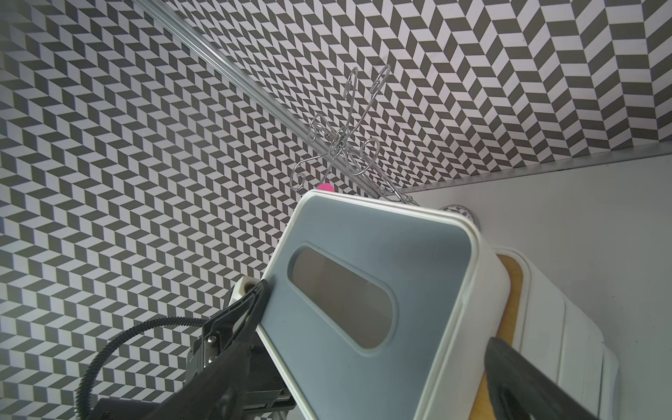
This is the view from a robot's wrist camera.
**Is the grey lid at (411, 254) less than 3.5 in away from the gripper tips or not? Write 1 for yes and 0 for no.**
1

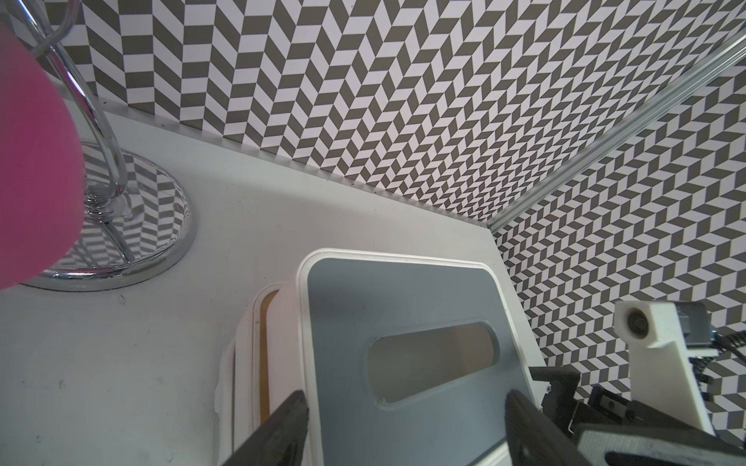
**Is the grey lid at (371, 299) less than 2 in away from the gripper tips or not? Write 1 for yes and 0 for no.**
0

